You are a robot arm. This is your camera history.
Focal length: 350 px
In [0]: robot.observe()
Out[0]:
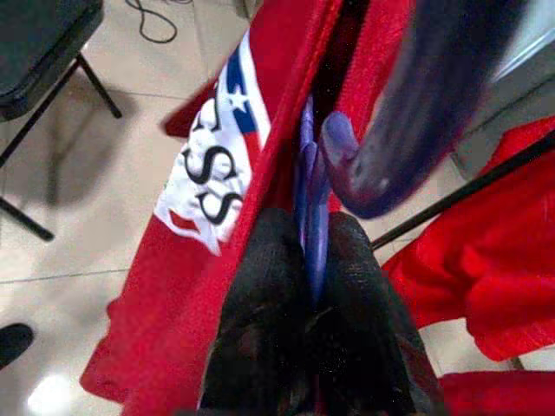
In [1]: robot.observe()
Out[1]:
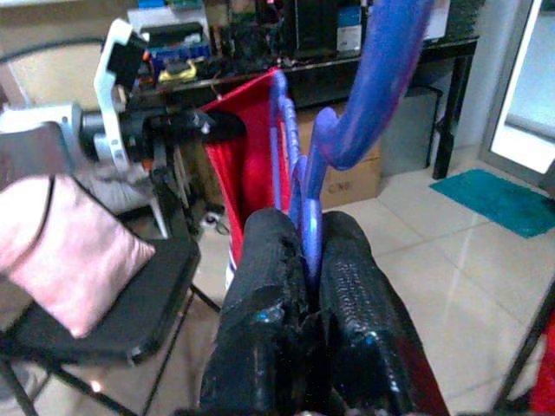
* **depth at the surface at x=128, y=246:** 0.844 m
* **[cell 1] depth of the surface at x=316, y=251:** 0.073 m
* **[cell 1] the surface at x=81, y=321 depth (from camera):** 0.758 m
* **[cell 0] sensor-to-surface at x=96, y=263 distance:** 0.809 m
